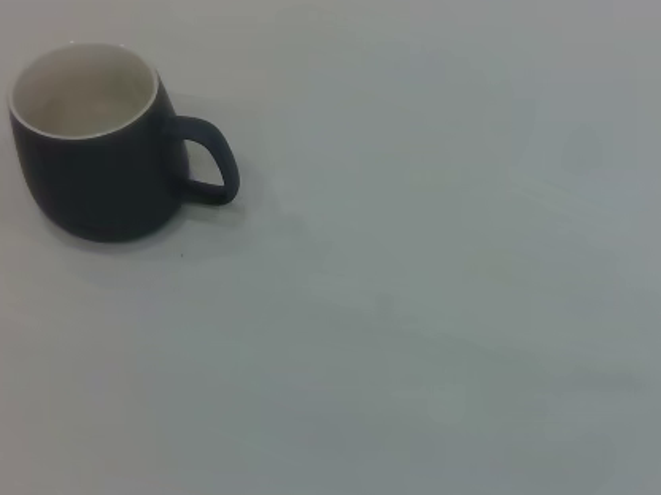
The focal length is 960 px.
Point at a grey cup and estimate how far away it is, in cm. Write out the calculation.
Location: (100, 143)
Edge pixels: (79, 44), (154, 230)
Apparent size = √((154 - 79)² + (230 - 44)²) = 201 px
Actual size ≈ 11.3 cm
Distance from the camera = focal length · actual size / apparent size = 960 · 11.3 / 201 = 54.0 cm
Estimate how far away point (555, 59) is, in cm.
68.3
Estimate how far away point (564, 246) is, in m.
0.595
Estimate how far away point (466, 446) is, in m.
0.521
